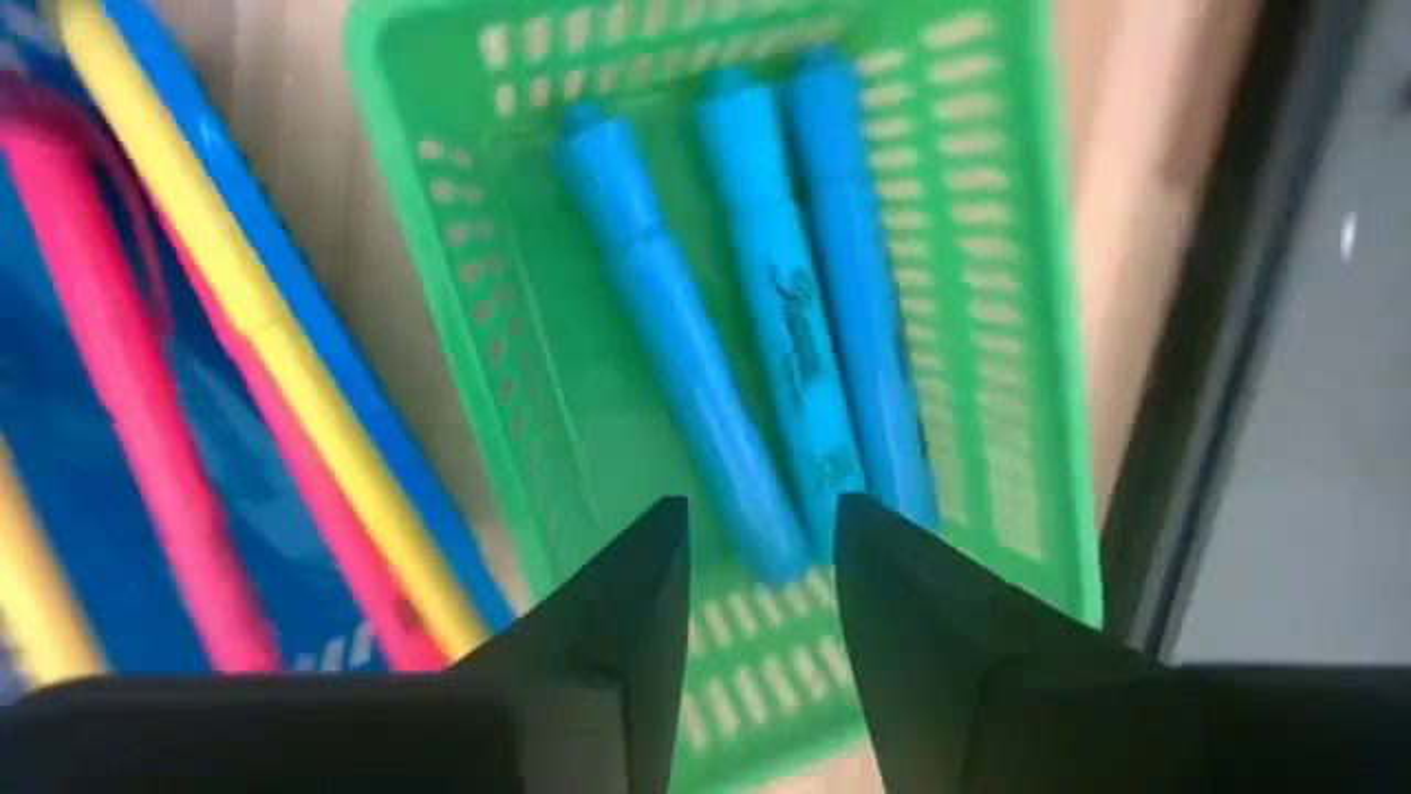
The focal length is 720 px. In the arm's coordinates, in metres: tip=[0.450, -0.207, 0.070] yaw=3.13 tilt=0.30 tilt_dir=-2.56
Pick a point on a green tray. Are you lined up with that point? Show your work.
Green tray: pixel (968, 263)
Going straight down, the gripper lands at: (686, 431)
Offset right in the picture ≈ 0.057 m
Offset up in the picture ≈ 0.039 m
Picture right, in the arm's axes = (cos(yaw), sin(yaw)) = (cos(3.13), sin(3.13)) = (-1.000, 0.012)
Picture up, in the arm's axes = (-sin(yaw), cos(yaw)) = (-0.012, -1.000)
Move = offset right × picture right + offset up × picture up = 0.057 × (-1.000, 0.012) + 0.039 × (-0.012, -1.000) = (-0.057, -0.038) m
Target = tip + move = (0.450, -0.207) + (-0.057, -0.038) = (0.393, -0.245) m
Length of the move = √((-0.057)² + (-0.038)²) = 0.069 m
Lined up (within 0.02 m)? 0.069 ≥ 0.02, so no
